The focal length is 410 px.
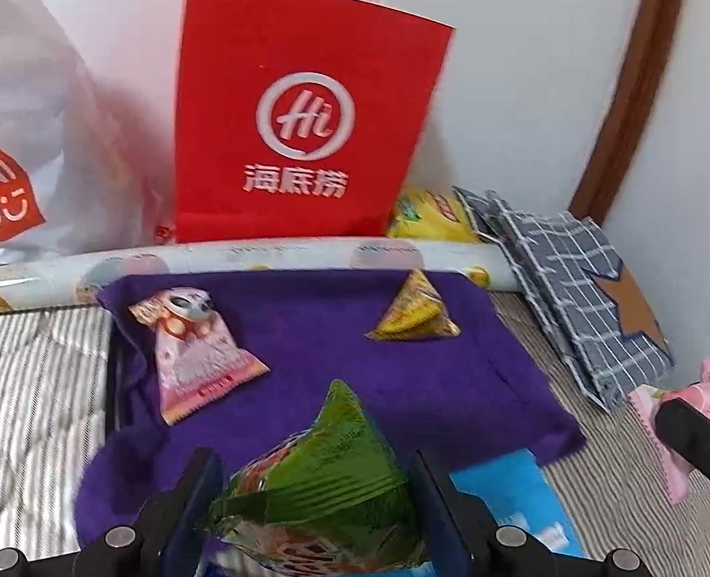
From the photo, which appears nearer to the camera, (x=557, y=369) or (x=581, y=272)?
(x=557, y=369)

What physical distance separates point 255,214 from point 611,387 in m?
0.401

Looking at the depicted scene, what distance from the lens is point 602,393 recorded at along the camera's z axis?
35.9 centimetres

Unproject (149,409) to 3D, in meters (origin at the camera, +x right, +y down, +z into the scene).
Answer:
(-0.134, 0.076, 0.238)

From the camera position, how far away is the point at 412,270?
1.322 feet

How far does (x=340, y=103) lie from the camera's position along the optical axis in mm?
341

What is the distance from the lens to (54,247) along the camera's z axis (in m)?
0.285

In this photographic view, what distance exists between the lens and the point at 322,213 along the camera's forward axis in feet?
1.340

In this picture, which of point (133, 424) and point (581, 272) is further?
point (581, 272)

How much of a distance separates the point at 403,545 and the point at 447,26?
0.376 metres

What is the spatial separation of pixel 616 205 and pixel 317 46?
0.617 m

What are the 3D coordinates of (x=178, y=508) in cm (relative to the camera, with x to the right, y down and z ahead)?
(-3.7, 4.6, 7.2)

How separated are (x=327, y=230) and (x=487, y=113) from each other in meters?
0.322

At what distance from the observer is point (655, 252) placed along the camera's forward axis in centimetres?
57.2

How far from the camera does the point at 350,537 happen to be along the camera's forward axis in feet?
0.272

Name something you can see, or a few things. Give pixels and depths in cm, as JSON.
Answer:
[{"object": "purple towel", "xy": [322, 348], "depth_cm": 33.1}, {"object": "green crinkled foil snack packet", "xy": [322, 506], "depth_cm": 8.0}]

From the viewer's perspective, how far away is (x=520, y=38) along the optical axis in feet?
1.560

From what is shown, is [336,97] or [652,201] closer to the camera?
[336,97]
